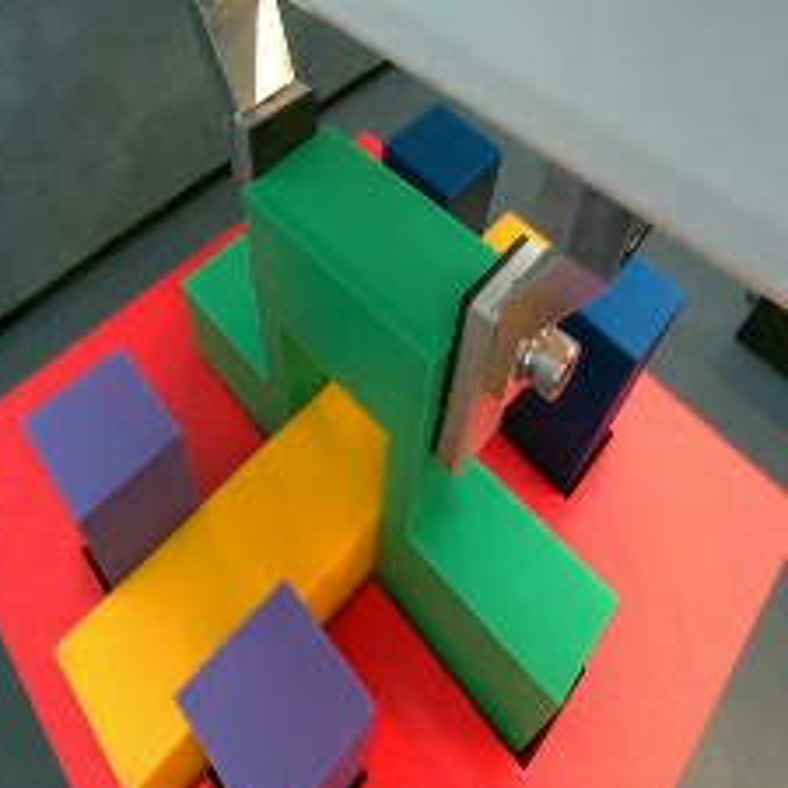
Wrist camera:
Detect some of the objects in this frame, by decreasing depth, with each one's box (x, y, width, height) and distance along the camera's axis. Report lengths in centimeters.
1. yellow block: [483, 214, 67, 38]; 21.3 cm
2. blue block: [385, 105, 116, 130]; 18.9 cm
3. blue block: [501, 256, 185, 238]; 15.6 cm
4. purple block: [25, 350, 175, 235]; 13.5 cm

